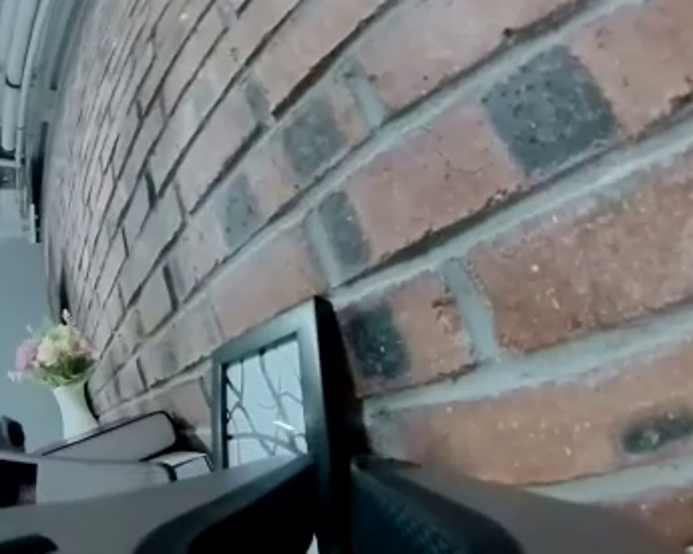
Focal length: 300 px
Q1. For the spot at pixel (346, 243) and the spot at pixel (117, 286), which is farther from the camera?
A1. spot at pixel (117, 286)

Q2. Is the spot at pixel (547, 490) nearer to the camera than the spot at pixel (304, 201), or the other way round?
A2. spot at pixel (547, 490)

Q3. How far away does the spot at pixel (328, 318) sit from the point where this was shot in inches? Leave out the unit.
A3. 6.1

Q4. Between the spot at pixel (151, 300) and the spot at pixel (328, 318), what's the distance in inches? Leave out the unit.
A4. 10.6

Q5. Measure the spot at pixel (547, 490) to the spot at pixel (370, 426), straight line. [inches] Leave out the unit.
A5. 3.6

Q6. From where this photo was taken, how far away is the spot at pixel (370, 426) in inches? Leave out the unit.
A6. 6.0

